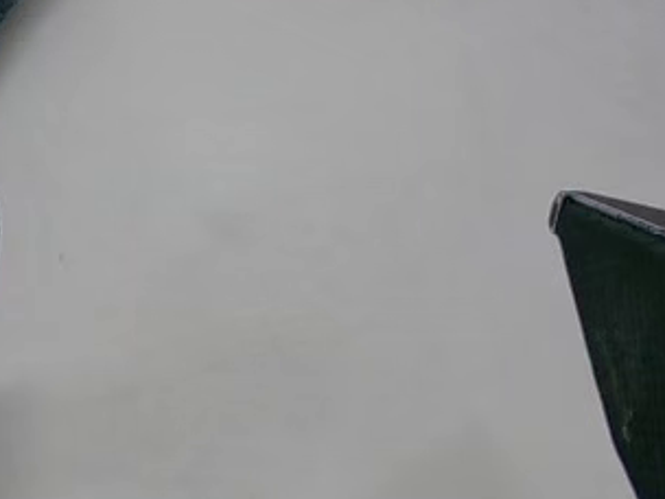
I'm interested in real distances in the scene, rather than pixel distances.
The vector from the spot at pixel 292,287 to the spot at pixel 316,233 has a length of 1 centimetre.
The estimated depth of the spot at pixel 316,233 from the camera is 15 centimetres.
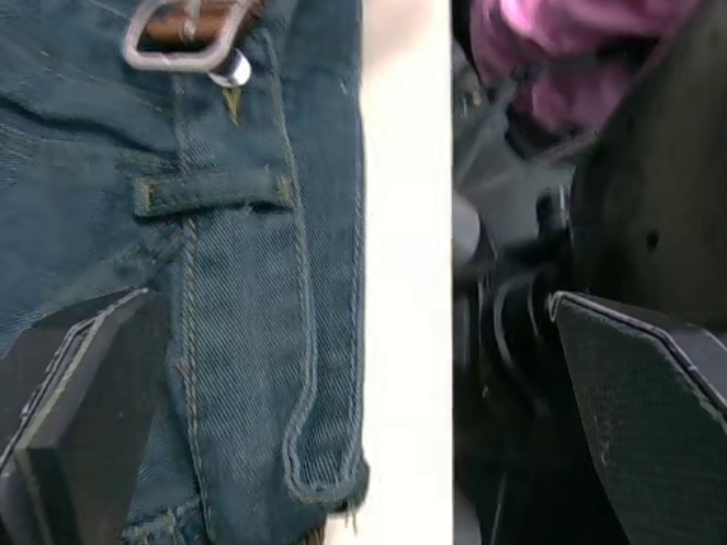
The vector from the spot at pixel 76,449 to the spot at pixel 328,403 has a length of 11 centimetres.
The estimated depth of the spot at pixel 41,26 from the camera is 20 centimetres.
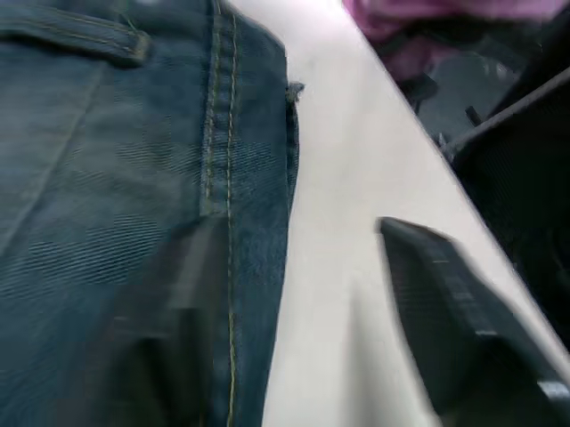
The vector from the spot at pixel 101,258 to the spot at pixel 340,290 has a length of 8 centimetres.
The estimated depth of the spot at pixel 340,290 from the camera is 13 centimetres.
